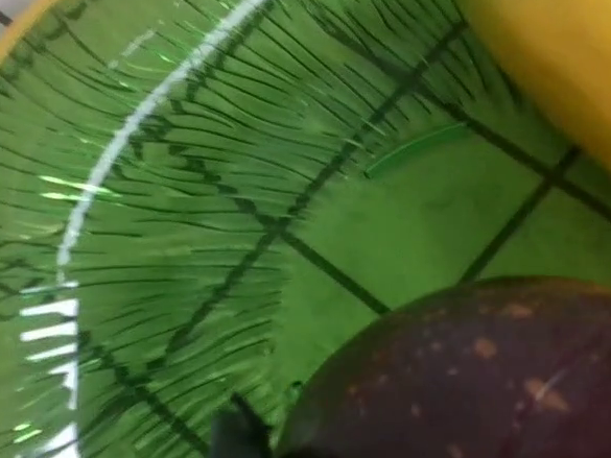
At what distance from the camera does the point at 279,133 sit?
0.719 feet

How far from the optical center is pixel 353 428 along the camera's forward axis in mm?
100

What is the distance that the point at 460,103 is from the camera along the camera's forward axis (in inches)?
8.80

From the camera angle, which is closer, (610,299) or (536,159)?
(610,299)

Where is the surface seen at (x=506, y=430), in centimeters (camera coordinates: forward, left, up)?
(9.2, -1.8, -1.9)

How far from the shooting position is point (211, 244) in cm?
21.1

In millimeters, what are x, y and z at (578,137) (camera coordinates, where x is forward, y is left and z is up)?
(204, -55, 19)

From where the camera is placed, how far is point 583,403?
0.303 feet

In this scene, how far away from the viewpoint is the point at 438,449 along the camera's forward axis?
0.09 m

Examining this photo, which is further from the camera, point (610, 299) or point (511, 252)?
point (511, 252)

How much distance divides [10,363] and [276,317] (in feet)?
0.19

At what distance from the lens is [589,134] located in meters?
0.20

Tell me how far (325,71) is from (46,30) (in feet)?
0.21

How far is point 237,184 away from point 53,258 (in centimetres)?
4.6

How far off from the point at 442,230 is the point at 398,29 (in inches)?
1.88

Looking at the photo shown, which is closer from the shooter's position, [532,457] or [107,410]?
[532,457]

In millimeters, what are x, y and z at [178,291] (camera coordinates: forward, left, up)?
(206, 28, -14)

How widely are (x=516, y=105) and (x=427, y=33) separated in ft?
0.09

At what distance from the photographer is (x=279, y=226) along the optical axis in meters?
0.21

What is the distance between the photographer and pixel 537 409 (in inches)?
3.65

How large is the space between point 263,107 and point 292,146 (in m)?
0.01
